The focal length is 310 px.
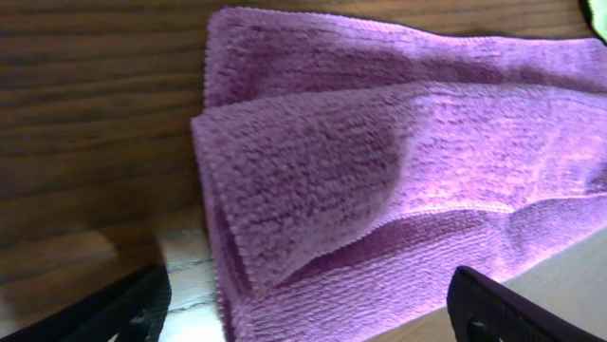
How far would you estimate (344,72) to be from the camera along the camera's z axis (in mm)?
125

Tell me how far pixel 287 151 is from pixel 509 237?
0.455 feet

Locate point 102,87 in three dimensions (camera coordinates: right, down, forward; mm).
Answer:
(-61, -25, 92)

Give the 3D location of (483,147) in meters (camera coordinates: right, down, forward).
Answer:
(0.074, -0.010, 0.128)

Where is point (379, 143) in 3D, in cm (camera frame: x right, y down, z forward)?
(2.3, -0.9, 9.7)

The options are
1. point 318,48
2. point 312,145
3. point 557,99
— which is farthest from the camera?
point 557,99

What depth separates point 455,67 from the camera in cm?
15.1

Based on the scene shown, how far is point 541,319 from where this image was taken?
0.203 feet

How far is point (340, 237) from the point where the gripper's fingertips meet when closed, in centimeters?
1.8

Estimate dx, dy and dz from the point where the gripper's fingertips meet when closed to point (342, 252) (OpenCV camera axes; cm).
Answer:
(1.4, -0.5, 1.5)

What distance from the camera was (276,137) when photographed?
0.277 feet

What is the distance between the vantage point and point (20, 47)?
8.3 centimetres

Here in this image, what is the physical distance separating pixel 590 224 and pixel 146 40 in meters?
0.260

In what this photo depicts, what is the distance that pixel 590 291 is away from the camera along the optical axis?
24.9 centimetres

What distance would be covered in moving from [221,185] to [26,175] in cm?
5.8

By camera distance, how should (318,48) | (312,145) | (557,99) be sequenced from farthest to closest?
(557,99)
(318,48)
(312,145)

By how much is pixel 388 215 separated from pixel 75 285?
109 millimetres

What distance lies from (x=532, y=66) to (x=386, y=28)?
4.31 inches

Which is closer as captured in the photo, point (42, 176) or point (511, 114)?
point (42, 176)

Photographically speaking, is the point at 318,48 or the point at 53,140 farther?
the point at 318,48

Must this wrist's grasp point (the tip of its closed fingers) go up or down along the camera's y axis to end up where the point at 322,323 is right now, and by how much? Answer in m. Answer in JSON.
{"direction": "down", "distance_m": 0.018}

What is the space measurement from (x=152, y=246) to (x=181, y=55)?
0.064m

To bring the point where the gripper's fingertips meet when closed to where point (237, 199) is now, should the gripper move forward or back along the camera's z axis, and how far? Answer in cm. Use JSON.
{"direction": "back", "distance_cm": 1.7}

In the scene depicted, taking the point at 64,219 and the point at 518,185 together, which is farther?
the point at 518,185

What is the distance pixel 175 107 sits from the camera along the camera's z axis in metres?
0.101

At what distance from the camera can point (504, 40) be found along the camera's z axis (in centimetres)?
15.9

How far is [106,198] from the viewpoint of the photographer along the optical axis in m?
0.095
